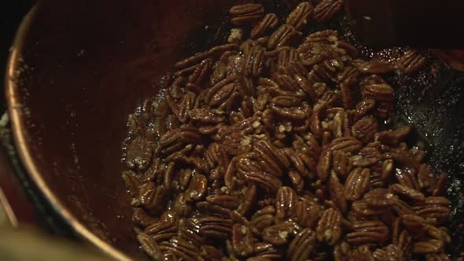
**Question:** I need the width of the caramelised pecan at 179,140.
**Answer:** 1.5 cm

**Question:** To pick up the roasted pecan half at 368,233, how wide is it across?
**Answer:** 1.5 cm

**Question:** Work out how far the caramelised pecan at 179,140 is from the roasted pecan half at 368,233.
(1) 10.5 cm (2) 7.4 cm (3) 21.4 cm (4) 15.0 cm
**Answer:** 4

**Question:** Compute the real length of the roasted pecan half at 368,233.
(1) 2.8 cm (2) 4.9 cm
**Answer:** 1

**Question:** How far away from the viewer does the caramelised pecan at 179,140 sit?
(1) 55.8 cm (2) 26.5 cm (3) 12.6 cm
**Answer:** 1

